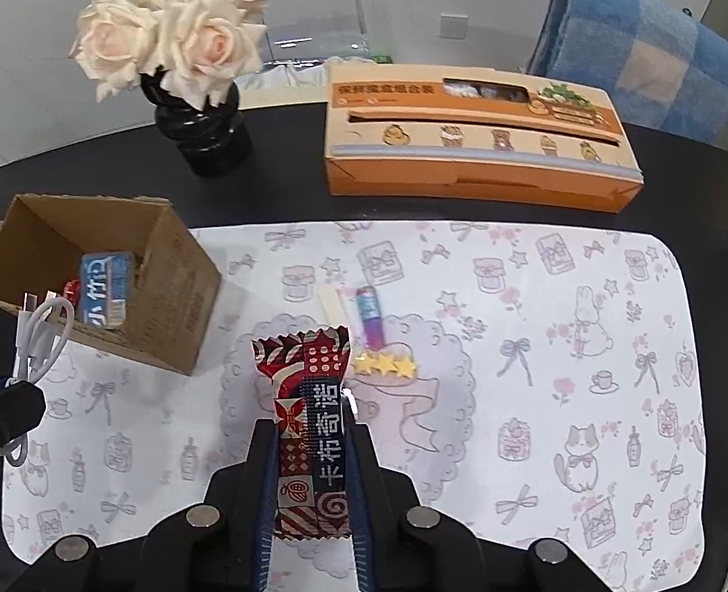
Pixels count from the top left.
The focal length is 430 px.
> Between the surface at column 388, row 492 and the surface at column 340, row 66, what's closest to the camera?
Weighing the surface at column 388, row 492 against the surface at column 340, row 66 for camera distance, the nearer is the surface at column 388, row 492.
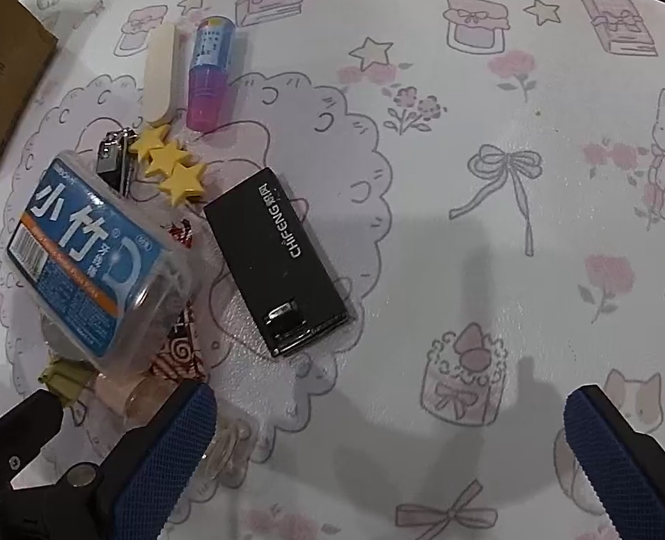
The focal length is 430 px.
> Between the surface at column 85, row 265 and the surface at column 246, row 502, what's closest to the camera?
Weighing the surface at column 85, row 265 against the surface at column 246, row 502 for camera distance, the nearer is the surface at column 85, row 265.
